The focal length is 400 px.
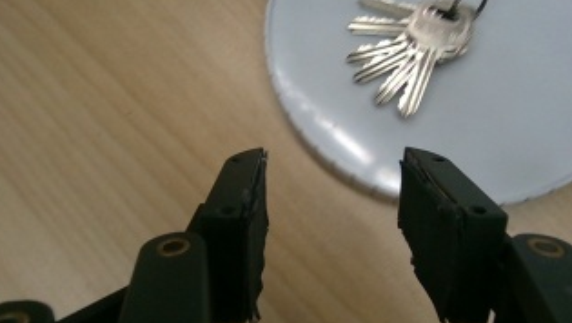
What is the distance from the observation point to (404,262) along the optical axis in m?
0.165

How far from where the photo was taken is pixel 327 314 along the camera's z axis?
166 mm

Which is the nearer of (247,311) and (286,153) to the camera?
(247,311)

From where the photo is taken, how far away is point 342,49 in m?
0.180

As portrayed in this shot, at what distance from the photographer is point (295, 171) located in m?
0.182

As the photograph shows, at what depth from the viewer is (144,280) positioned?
62 mm

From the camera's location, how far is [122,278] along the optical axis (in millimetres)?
183

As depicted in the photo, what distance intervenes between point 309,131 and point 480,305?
0.359 feet

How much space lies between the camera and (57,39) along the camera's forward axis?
0.219m

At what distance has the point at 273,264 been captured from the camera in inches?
6.84

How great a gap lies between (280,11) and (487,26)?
0.313 feet

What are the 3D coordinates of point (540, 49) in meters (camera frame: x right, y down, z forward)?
(0.111, -0.049, 0.167)

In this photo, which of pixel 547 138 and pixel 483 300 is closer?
pixel 483 300

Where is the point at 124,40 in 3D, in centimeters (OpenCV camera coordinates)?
(-8.6, -6.4, 21.2)

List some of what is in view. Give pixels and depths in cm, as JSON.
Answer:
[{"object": "white tray", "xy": [554, 104], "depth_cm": 16.0}]

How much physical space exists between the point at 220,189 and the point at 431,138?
11.2cm

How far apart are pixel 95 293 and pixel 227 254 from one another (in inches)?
5.50

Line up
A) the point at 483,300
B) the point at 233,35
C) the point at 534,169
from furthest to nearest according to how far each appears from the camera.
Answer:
the point at 233,35, the point at 534,169, the point at 483,300
